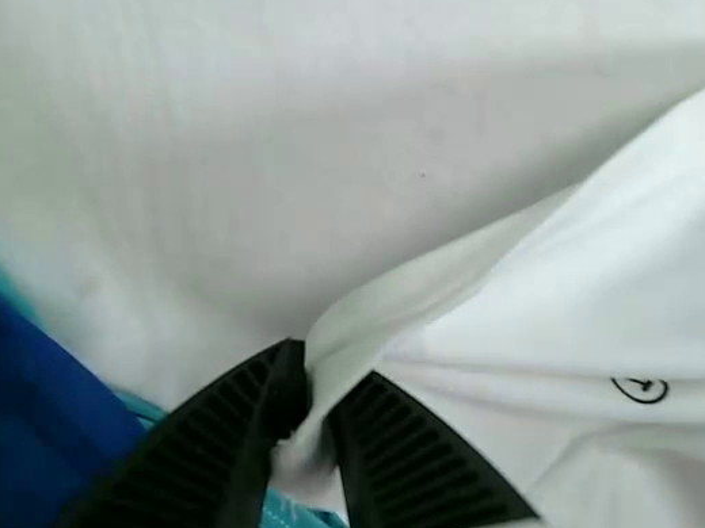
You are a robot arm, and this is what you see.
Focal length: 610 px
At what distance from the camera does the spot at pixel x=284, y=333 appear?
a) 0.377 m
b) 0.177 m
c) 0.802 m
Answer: b)
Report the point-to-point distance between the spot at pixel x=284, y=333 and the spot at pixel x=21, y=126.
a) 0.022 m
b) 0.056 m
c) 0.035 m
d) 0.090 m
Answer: d)
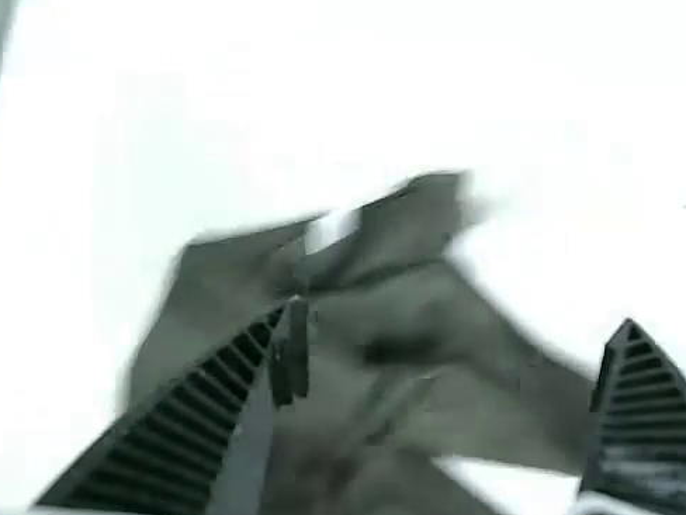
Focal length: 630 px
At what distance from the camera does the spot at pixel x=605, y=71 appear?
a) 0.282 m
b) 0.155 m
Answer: a)
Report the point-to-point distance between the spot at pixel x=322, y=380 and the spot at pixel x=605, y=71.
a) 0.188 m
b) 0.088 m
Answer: a)
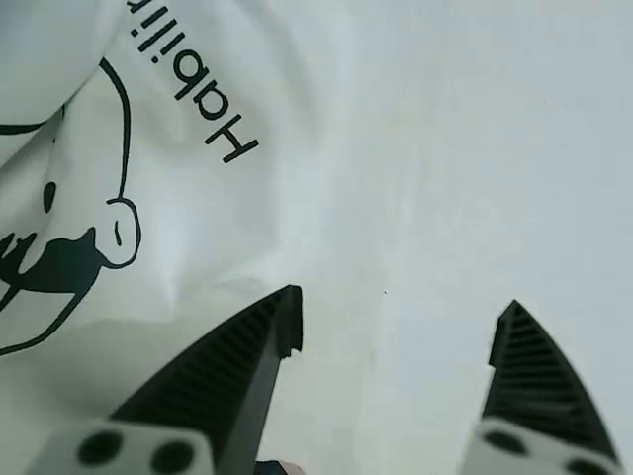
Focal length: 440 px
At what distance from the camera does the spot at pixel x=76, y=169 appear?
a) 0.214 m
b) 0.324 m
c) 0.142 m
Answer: a)
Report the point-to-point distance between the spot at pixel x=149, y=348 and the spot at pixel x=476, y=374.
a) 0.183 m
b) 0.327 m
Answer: a)
